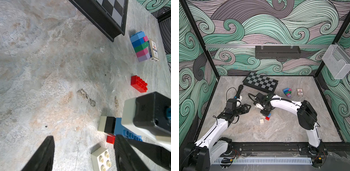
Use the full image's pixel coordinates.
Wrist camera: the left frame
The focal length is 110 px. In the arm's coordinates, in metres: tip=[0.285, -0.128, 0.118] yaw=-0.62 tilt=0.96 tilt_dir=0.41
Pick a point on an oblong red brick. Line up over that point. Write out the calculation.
Oblong red brick: at (139, 84)
Where the gripper would land: (44, 128)
Error right in the image ≈ 0.287 m
Error up in the image ≈ 0.105 m
Image right, in the arm's axes = (cos(yaw), sin(yaw)) = (cos(-0.62), sin(-0.62)) = (0.814, -0.581)
Image up, in the arm's axes = (-sin(yaw), cos(yaw)) = (0.581, 0.814)
Move = error right × image right + error up × image up = 0.287 × (0.814, -0.581) + 0.105 × (0.581, 0.814) = (0.295, -0.081) m
New position = tip + move = (0.285, -0.128) + (0.295, -0.081) = (0.580, -0.209) m
Length of the move = √(0.295² + (-0.081)²) = 0.306 m
Lined up to begin with (within 0.02 m)? 0.306 ≥ 0.02, so no
